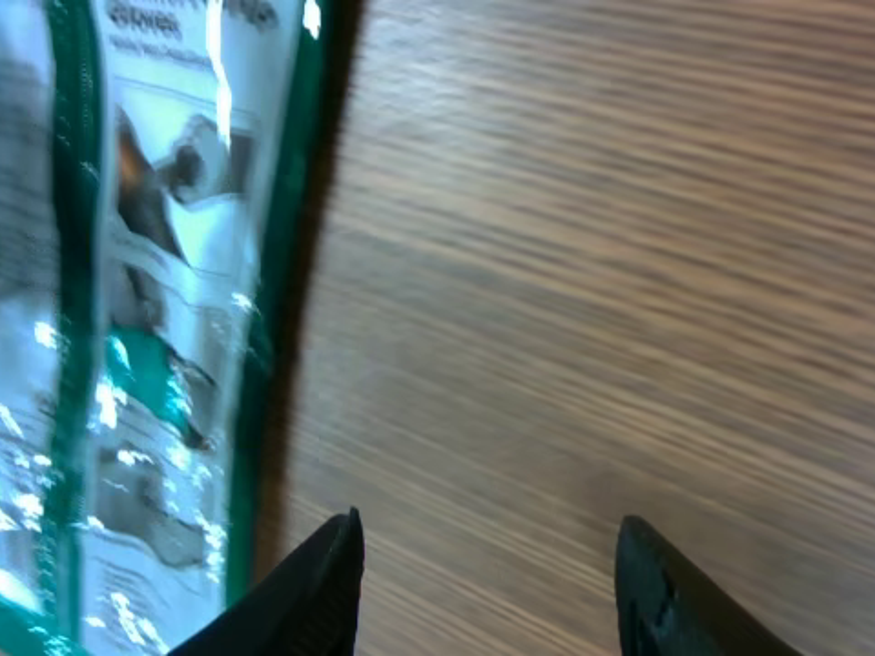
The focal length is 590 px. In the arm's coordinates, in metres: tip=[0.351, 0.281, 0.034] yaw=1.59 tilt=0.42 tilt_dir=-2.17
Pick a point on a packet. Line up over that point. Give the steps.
Packet: at (132, 106)
Spot straight below the gripper: (554, 445)
Error right in the picture ≈ -0.109 m
Error up in the picture ≈ 0.079 m
Picture right, in the arm's axes = (cos(yaw), sin(yaw)) = (cos(1.59), sin(1.59)) = (-0.019, 1.000)
Picture up, in the arm's axes = (-sin(yaw), cos(yaw)) = (-1.000, -0.019)
Move = error right * picture right + error up * picture up = -0.109 * (-0.019, 1.000) + 0.079 * (-1.000, -0.019) = (-0.077, -0.111) m
Target = tip + move = (0.351, 0.281) + (-0.077, -0.111) = (0.274, 0.170) m
Length of the move = sqrt((-0.077)^2 + (-0.111)^2) = 0.135 m
Already lined up (within 0.02 m)? 0.135 >= 0.02, so no
